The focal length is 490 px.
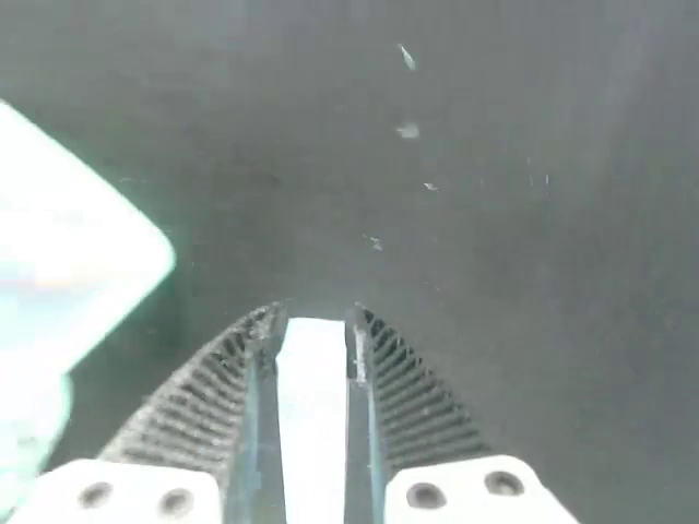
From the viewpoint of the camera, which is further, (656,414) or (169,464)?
(656,414)

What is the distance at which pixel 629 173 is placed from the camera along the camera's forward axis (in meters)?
0.27

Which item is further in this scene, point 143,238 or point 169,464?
point 143,238

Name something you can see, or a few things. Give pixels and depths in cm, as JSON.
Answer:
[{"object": "pouch", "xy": [66, 263], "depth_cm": 24.9}]

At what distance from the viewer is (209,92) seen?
251 millimetres

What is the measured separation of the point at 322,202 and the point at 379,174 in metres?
0.03

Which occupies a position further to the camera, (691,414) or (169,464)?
(691,414)

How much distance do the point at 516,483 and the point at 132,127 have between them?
0.785 feet

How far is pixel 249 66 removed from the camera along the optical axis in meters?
0.25

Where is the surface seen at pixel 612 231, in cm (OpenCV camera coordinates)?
(14.8, -1.3, 27.4)

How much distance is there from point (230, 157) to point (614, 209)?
0.682 ft

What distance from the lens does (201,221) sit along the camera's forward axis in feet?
0.85

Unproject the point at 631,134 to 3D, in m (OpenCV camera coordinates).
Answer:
(0.155, -0.064, 0.267)

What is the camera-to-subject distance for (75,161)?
249mm

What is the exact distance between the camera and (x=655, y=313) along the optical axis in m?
0.28

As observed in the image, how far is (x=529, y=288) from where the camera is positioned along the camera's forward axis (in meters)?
0.28

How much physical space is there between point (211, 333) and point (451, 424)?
19.6 cm

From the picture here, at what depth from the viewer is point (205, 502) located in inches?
2.87
